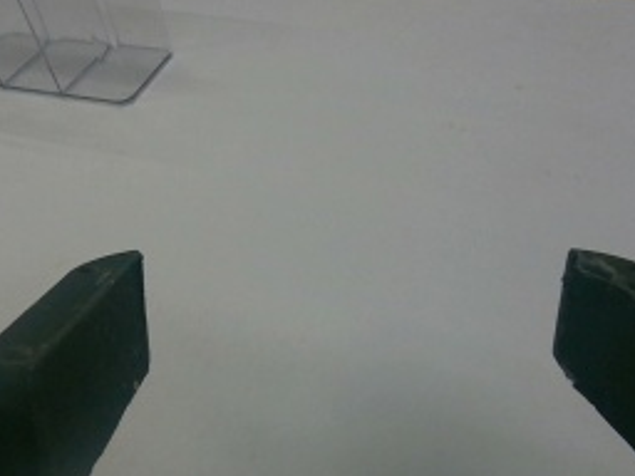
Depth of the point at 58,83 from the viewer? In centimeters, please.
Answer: 29.6
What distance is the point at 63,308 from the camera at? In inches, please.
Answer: 2.9
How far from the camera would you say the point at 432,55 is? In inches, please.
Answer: 12.3
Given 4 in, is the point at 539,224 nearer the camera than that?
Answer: nope
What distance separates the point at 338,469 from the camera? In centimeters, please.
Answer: 16.0
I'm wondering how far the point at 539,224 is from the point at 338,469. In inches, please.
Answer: 5.1
